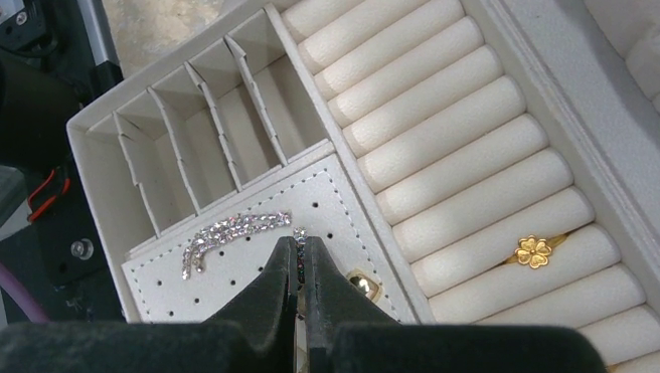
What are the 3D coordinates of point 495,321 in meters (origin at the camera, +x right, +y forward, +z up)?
(0.053, 0.143, -0.044)

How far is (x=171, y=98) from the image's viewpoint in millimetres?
190

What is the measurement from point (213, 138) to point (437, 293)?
0.407ft

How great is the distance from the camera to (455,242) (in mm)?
149

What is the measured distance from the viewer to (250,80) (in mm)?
169

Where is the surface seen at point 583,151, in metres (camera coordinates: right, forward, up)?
(0.074, 0.132, 0.010)

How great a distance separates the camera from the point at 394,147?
0.517 ft

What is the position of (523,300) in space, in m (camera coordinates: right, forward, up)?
(0.061, 0.141, -0.036)

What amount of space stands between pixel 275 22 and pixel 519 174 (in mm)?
104

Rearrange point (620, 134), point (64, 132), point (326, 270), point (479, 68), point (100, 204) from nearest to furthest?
point (326, 270) < point (620, 134) < point (479, 68) < point (100, 204) < point (64, 132)

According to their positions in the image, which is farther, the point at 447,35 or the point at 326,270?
the point at 447,35

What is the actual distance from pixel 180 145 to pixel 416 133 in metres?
0.10

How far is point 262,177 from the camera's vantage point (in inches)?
6.35

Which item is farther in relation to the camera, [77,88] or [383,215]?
[77,88]

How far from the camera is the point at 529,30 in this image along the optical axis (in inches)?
5.50

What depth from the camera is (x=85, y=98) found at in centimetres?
27.1

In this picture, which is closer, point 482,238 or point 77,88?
point 482,238

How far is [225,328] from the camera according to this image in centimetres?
3.3

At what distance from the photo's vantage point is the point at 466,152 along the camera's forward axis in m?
0.15

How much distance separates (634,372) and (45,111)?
291 millimetres

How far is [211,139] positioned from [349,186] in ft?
0.28

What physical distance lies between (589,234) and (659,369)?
1.65 inches

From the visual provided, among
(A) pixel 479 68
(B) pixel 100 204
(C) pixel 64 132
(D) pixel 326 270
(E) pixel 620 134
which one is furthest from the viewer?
(C) pixel 64 132
